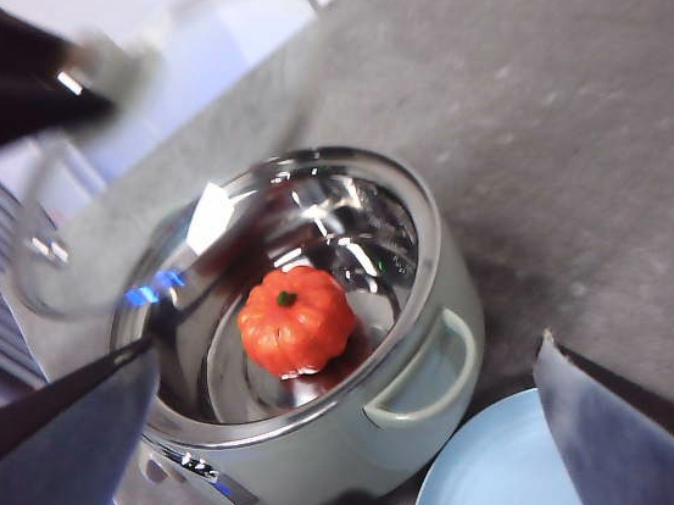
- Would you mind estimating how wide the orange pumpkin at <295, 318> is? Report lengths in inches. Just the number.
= 3.2
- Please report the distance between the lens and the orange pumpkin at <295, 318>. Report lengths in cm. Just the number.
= 37.0
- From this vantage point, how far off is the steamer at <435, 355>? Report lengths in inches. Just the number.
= 12.1
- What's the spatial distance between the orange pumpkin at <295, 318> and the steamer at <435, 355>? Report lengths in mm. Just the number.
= 106
